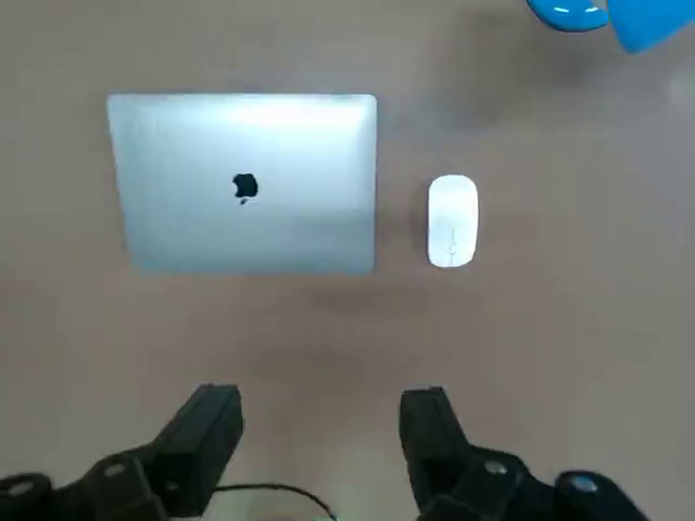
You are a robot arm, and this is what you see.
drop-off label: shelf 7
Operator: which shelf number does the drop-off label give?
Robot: shelf 7
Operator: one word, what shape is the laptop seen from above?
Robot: rectangular
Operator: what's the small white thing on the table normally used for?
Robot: moving a computer cursor
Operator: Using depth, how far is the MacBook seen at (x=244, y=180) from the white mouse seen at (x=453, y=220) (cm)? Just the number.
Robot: 25.1
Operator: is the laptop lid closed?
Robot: yes, it's closed
